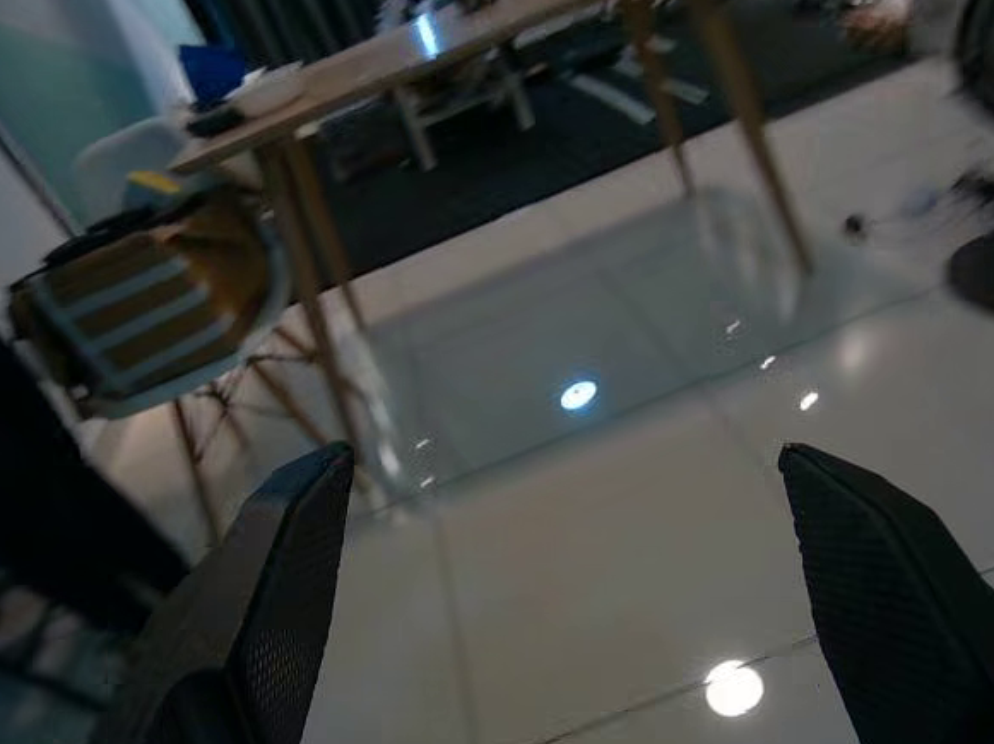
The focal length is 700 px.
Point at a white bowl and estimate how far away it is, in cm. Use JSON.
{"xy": [272, 88], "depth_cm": 116.0}
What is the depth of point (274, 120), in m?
1.091
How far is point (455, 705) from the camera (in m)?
0.926
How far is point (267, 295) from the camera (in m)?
1.253
